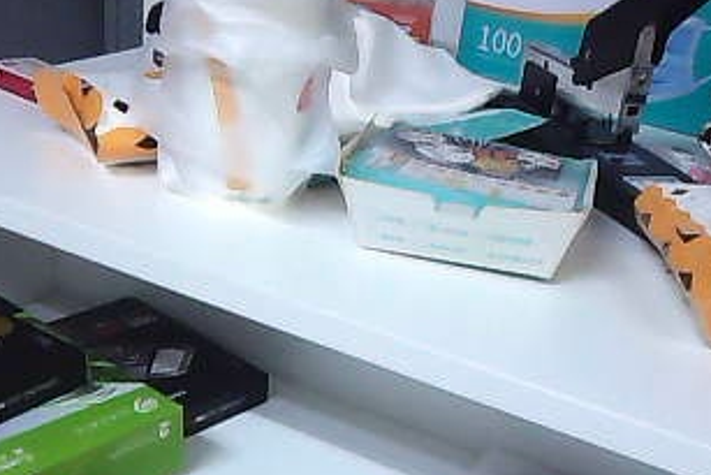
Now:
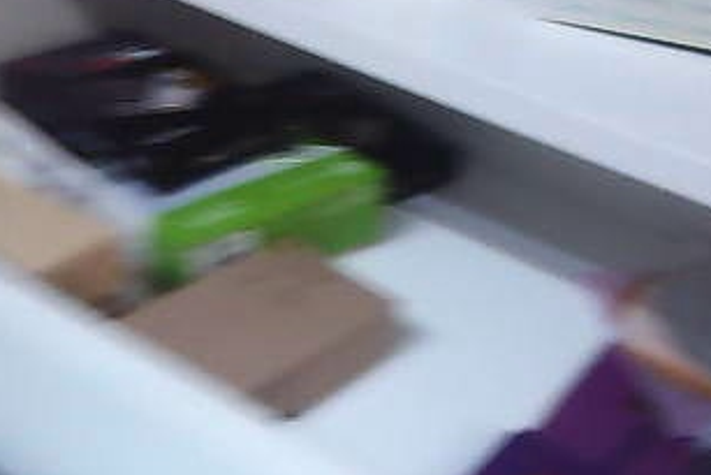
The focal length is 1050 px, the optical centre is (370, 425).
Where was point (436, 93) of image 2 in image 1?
[261, 317]
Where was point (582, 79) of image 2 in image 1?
[394, 302]
